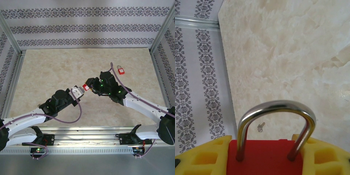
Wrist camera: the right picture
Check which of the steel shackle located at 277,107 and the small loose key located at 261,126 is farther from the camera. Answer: small loose key
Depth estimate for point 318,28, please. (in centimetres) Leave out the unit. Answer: 26.8
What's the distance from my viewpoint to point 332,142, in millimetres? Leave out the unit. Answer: 267
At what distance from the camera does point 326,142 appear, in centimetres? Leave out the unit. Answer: 27.6
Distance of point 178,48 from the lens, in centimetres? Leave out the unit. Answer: 65.5
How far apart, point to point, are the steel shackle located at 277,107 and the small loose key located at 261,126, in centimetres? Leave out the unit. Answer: 43.0
